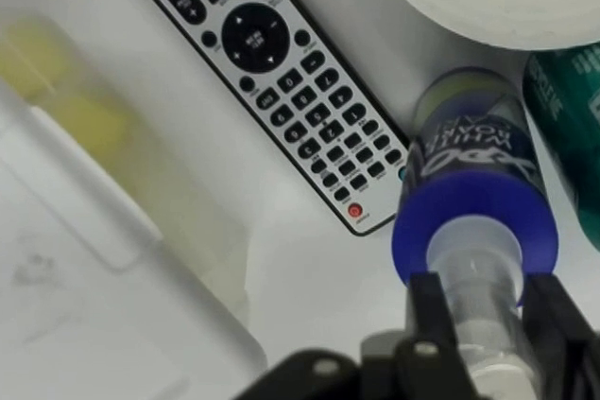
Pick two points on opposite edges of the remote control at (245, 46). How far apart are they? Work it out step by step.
True span ~ 4.7 cm
Opposite edges: (216, 71), (298, 2)
Span in the image = sqrt((298 - 216)**2 + (71 - 2)**2) = 107 px
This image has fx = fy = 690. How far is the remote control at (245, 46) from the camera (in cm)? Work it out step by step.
Distance from the camera = focal length * true span / span in the image = 690 * 4.7 / 107 = 30.3 cm
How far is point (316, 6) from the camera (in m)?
0.309
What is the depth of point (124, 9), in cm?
31.8
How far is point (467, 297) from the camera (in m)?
0.168
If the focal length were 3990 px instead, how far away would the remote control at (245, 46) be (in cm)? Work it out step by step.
Distance from the camera = focal length * true span / span in the image = 3990 * 4.7 / 107 = 175.3 cm
